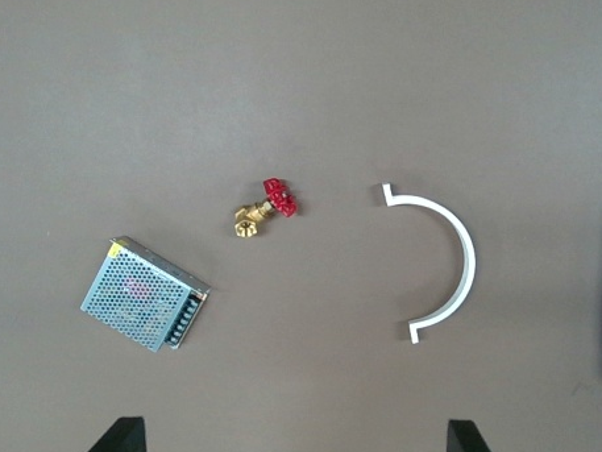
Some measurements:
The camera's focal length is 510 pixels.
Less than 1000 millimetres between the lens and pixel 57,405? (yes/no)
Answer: yes
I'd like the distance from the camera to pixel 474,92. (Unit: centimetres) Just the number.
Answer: 59.4
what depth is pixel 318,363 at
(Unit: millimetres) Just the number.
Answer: 658
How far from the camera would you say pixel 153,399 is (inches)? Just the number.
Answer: 27.1
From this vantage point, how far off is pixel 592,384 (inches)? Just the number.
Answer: 24.5
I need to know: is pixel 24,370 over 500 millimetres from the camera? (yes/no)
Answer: yes
